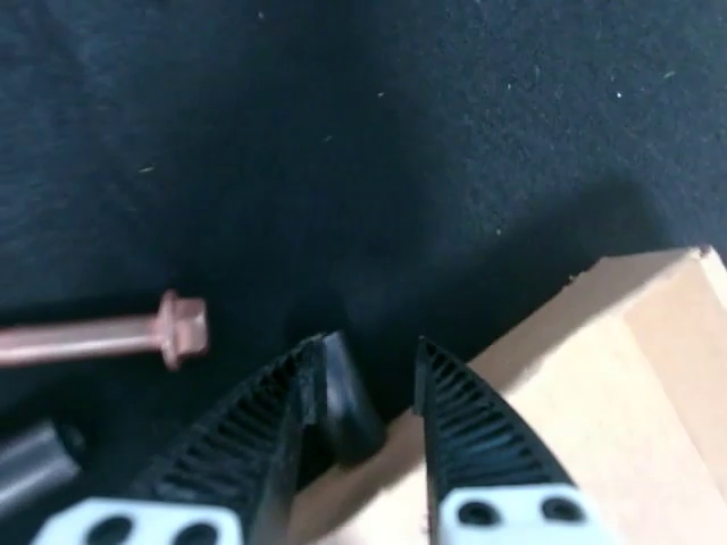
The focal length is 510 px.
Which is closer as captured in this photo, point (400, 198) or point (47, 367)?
point (47, 367)

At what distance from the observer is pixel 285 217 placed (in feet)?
0.524

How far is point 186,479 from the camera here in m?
0.083

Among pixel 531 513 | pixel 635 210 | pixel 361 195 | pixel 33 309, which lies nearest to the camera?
pixel 531 513

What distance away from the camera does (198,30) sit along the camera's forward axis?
0.503 feet

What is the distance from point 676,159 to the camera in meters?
0.212

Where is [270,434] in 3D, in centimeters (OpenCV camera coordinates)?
(-2.0, 3.0, 9.6)

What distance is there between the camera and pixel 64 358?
0.135 metres

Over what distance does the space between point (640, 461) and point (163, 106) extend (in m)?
0.209

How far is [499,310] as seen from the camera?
7.19 inches

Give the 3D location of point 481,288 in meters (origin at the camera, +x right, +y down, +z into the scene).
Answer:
(0.037, 0.006, 0.181)

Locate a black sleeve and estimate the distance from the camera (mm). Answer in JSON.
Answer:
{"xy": [345, 399], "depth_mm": 137}

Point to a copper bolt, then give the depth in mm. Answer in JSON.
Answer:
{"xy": [114, 335], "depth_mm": 137}

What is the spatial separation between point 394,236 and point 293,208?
0.035 m

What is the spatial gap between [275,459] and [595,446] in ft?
0.474

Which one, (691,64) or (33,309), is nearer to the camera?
(33,309)

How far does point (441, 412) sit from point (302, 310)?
0.069m

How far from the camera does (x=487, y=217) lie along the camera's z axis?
183mm

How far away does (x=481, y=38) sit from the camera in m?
0.182
